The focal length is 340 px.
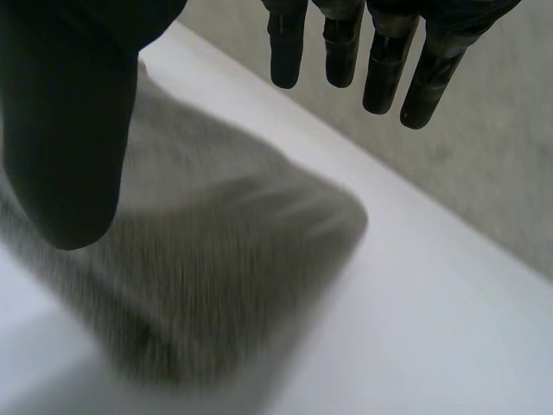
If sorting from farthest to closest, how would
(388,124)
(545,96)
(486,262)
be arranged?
(388,124) → (545,96) → (486,262)

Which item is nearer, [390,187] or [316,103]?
[390,187]

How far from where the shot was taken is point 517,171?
53.5 centimetres

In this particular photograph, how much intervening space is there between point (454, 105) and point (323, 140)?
24.2 centimetres

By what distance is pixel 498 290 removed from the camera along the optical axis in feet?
1.158

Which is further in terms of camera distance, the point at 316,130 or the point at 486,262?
the point at 316,130

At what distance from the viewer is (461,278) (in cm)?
33.3

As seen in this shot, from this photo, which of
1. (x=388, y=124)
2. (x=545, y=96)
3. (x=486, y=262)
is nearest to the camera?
(x=486, y=262)

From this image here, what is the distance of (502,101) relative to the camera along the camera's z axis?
52.4 centimetres

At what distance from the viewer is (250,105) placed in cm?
48.4

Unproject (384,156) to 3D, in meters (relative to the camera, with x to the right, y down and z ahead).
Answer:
(0.203, -0.088, 0.624)

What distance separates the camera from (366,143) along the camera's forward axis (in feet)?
2.090

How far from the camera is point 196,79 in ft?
1.656

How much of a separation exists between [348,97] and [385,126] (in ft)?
0.295

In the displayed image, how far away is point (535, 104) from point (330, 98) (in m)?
0.326

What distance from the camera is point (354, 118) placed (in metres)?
0.645

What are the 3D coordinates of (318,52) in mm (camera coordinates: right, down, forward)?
(86, -291, 648)

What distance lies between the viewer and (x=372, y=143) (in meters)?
0.639

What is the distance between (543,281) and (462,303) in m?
0.266

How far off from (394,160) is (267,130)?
0.980 ft

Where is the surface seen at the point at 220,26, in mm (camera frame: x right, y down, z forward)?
(-116, -392, 744)

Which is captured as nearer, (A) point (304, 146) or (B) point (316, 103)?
(A) point (304, 146)

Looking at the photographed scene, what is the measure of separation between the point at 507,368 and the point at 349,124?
19.05 inches
